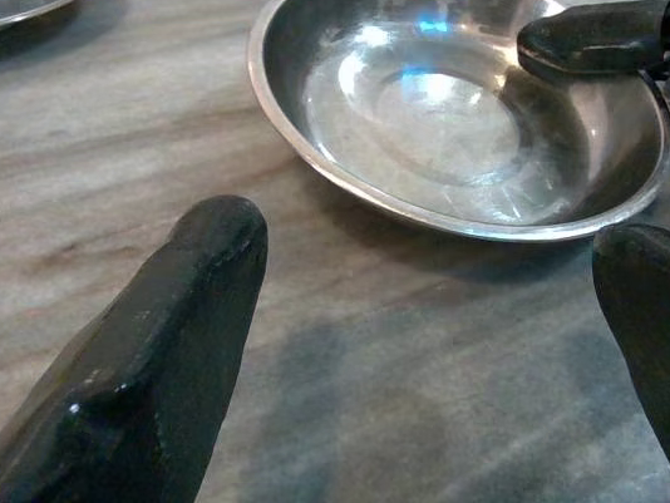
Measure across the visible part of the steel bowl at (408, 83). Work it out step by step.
Real size ~ 15.4 cm
Edges: (252, 31), (666, 169)
Apparent size = sqrt((666 - 252)**2 + (169 - 31)**2) = 436 px
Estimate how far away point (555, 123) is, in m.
0.224
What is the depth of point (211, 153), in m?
0.194
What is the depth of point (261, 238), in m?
0.096
